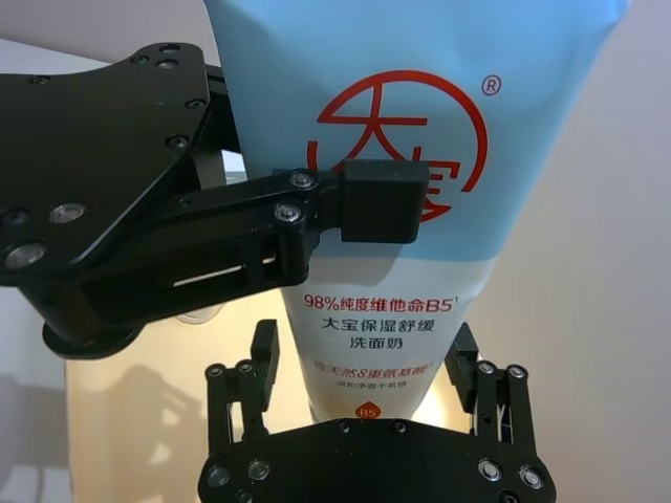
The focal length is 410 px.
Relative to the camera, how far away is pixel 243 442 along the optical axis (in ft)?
0.380

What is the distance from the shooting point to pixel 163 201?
0.083 meters

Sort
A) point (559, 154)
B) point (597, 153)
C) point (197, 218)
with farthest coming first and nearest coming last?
point (559, 154), point (597, 153), point (197, 218)

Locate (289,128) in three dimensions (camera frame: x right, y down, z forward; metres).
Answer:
(-0.010, -0.026, 0.088)

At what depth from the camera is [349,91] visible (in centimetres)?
8.2

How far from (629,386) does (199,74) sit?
0.346 metres

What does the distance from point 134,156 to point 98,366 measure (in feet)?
1.030

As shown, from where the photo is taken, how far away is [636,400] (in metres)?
0.294

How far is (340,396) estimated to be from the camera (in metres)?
0.143

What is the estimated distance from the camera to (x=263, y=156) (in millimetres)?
94

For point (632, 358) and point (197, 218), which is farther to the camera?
point (632, 358)

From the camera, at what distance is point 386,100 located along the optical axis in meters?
0.083

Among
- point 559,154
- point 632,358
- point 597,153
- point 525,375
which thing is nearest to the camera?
point 525,375

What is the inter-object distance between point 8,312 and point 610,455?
0.485 m

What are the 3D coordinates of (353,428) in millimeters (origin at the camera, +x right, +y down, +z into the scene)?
(5, 52, 120)

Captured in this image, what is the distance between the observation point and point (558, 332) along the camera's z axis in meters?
0.344

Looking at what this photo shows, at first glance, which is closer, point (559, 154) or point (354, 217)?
point (354, 217)

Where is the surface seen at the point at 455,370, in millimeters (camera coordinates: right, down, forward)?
(45, 45, 156)

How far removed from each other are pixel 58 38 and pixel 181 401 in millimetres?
477

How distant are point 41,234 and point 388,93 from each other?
0.069 m

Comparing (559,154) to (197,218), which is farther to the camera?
(559,154)

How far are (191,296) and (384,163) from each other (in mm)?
49

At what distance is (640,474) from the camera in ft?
0.960
